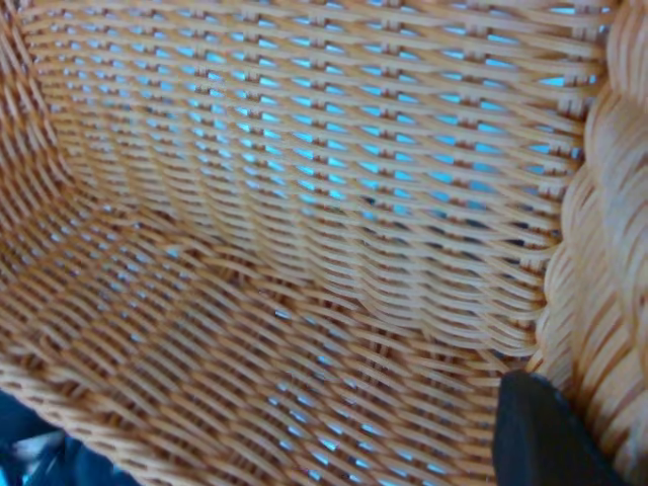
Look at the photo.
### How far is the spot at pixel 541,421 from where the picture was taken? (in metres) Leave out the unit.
0.102

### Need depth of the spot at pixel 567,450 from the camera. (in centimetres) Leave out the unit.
9.4

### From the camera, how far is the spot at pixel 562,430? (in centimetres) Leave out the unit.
10.0

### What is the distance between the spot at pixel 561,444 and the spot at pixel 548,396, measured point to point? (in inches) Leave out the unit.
0.6

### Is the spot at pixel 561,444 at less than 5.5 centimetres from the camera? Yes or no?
no

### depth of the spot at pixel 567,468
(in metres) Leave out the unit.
0.090

